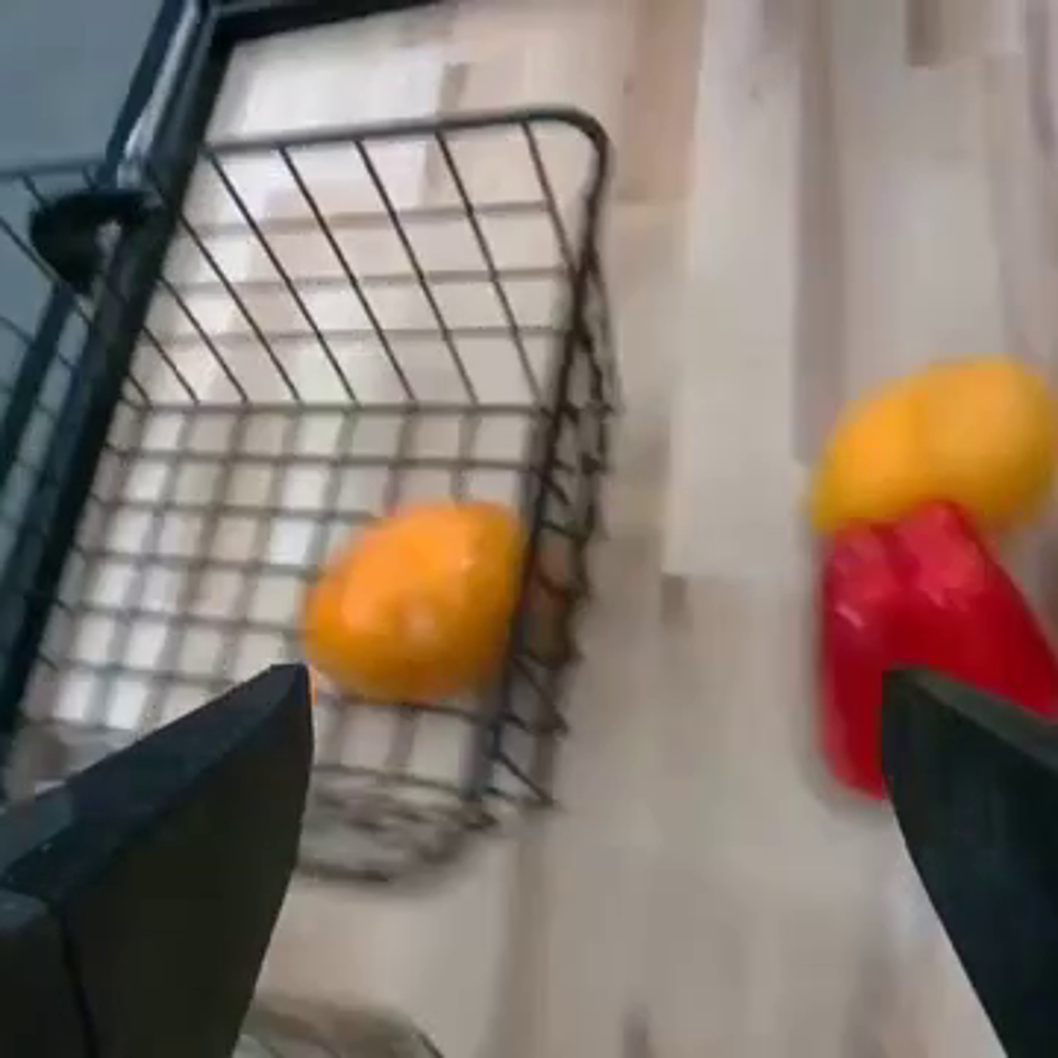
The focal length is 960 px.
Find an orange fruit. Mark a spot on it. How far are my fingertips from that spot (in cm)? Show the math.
Where the fingertips would meet: at (602, 703), depth ≈ 11.0 cm
Orange fruit: at (409, 601), depth ≈ 30.2 cm
Ahead = object depth - fingertip depth = 30.2 - 11.0 = 19.2 cm
Right of the fingertips ≈ -4.3 cm
Down from the fingertips ≈ 0.1 cm
Total distance = sqrt(ahead^2 + right^2 + down^2) = sqrt(19.2^2 + (-4.3)^2 + 0.1^2) = 19.7 cm
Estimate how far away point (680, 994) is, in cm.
29.0
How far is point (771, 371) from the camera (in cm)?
36.2
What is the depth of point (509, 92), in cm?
46.5
